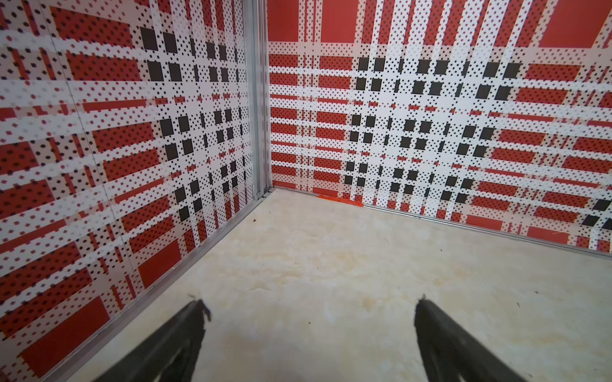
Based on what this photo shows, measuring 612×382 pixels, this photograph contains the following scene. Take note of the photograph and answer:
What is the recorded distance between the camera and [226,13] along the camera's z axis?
0.392 metres

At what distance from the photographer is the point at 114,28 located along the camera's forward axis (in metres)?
0.244

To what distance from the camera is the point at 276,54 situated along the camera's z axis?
47.5 centimetres

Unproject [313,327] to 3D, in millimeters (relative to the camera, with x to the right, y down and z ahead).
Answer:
(9, 145, 249)

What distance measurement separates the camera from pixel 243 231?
39.8 cm

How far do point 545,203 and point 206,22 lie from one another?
2.307 feet

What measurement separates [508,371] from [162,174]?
1.259ft

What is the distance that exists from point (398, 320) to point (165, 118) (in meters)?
0.398

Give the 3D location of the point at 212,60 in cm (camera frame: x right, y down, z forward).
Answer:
(-16.1, -21.0, 37.7)

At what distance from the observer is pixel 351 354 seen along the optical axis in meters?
0.226

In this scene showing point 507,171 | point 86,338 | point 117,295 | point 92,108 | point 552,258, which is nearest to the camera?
point 92,108

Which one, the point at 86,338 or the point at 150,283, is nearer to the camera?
the point at 86,338

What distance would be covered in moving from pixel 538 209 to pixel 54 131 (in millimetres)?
753

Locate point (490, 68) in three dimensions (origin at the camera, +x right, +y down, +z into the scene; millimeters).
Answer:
(323, -201, 374)

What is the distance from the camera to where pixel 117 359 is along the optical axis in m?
0.218

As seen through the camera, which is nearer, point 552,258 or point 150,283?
point 150,283

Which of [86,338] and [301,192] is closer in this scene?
[86,338]

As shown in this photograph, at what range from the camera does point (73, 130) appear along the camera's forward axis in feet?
0.741

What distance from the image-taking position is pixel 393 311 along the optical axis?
0.271 metres

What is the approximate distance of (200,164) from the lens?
392mm

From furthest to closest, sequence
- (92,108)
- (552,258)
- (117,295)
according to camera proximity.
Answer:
(552,258), (117,295), (92,108)

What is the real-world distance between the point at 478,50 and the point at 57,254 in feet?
2.097

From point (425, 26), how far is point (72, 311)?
63.0 centimetres
